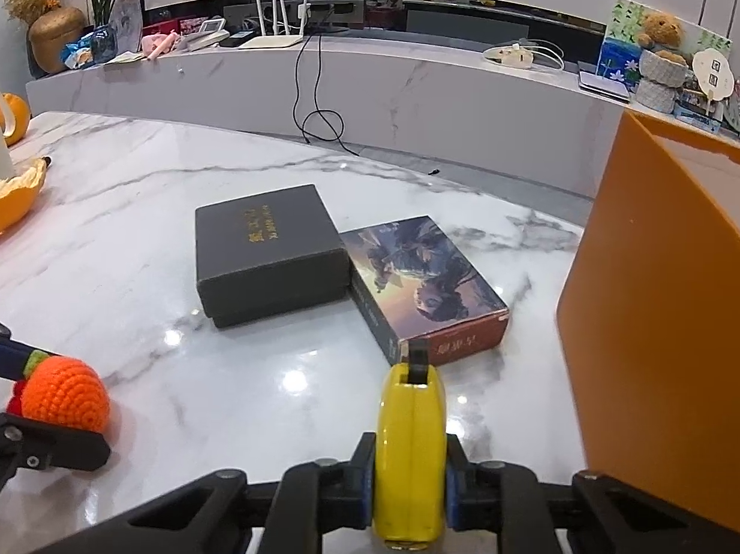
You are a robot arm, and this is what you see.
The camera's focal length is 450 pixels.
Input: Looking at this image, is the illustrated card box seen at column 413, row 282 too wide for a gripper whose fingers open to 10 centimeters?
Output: No.
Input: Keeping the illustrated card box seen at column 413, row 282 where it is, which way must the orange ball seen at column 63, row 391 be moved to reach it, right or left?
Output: Right.
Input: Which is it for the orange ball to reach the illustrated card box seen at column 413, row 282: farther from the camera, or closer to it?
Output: Farther.
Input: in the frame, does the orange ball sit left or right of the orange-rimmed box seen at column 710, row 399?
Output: Left.
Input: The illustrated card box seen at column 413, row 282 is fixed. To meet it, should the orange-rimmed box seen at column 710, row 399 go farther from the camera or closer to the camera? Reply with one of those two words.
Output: Farther.
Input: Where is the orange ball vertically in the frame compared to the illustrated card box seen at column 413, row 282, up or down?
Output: Down.
